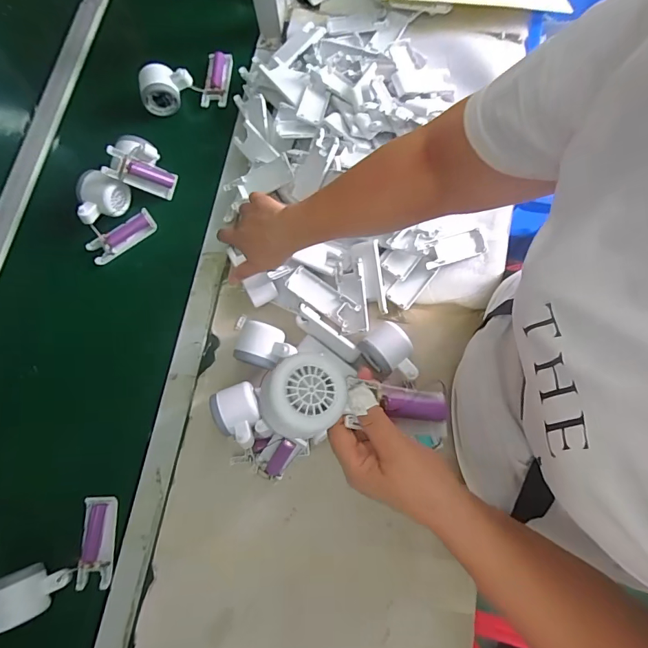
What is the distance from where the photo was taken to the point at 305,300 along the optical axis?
0.57 metres

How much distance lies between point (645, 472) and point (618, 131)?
168mm

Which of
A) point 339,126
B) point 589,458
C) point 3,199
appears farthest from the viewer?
point 3,199

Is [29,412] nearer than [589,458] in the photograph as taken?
No

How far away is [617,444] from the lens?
0.19 metres

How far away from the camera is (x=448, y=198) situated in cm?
36.7

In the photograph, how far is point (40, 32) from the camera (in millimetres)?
889

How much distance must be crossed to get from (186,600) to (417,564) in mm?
283

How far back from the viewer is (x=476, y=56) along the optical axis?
2.243ft

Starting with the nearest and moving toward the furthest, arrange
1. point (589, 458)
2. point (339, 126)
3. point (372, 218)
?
point (589, 458) < point (372, 218) < point (339, 126)

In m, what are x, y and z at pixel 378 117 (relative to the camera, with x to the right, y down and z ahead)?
(0.077, -0.289, 0.575)

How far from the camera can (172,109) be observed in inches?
26.75

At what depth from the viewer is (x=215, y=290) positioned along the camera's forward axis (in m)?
0.60

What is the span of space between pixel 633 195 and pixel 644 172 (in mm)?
11

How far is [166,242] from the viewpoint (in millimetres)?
632

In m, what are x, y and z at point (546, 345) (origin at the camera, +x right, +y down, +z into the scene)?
(0.131, 0.013, 0.241)

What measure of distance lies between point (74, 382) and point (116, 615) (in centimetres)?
28.6

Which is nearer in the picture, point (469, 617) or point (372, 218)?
point (372, 218)

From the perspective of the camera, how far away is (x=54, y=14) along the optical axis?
35.00 inches

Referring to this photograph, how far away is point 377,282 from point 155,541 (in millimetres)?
440

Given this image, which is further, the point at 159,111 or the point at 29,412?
the point at 159,111

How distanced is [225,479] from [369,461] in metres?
0.30

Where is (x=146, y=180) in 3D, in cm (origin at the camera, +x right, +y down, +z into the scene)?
(-26.2, -21.2, 60.8)
